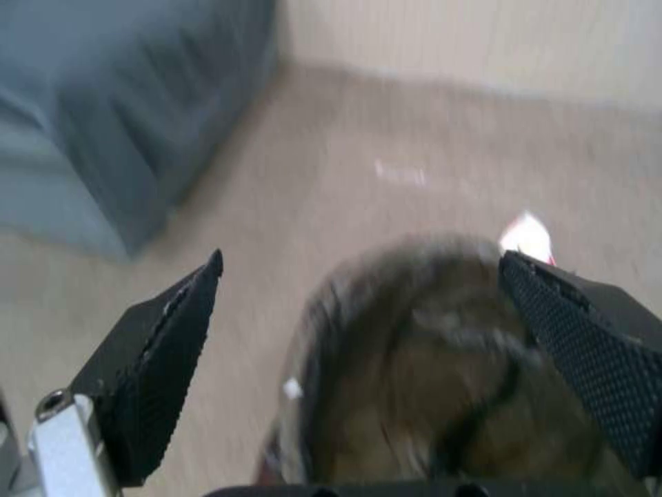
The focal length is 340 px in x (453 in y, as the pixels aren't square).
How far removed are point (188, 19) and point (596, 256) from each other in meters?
0.797

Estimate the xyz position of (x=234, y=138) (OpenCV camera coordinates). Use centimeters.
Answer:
(-24.4, -22.0, 85.8)

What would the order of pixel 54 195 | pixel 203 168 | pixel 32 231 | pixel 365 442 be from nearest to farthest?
pixel 365 442
pixel 54 195
pixel 32 231
pixel 203 168

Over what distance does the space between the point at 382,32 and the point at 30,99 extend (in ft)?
2.956

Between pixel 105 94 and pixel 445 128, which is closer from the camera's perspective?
pixel 105 94

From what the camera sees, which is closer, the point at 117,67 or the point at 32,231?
the point at 117,67

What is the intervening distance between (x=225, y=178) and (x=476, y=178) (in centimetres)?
56.7

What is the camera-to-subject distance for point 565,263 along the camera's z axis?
625 mm

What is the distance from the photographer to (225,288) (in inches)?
22.73

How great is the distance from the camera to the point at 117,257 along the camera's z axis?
1.969 ft

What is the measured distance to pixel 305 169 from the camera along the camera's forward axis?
0.782 m

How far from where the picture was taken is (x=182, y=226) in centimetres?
66.6

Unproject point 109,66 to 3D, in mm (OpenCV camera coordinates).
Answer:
(-287, -183, 436)

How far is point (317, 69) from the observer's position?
1.089 meters

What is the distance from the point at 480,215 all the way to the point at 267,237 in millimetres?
434

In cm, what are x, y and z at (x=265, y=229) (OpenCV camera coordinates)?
(-12.8, -3.6, 66.5)

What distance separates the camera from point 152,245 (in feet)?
2.099

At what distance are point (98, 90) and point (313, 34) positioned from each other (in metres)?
0.794

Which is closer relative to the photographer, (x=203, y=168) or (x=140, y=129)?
(x=140, y=129)

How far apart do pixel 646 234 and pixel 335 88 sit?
787 mm

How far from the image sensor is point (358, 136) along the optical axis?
868mm

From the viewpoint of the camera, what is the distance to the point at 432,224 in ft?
2.226

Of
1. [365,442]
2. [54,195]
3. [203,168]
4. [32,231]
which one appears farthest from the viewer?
[203,168]
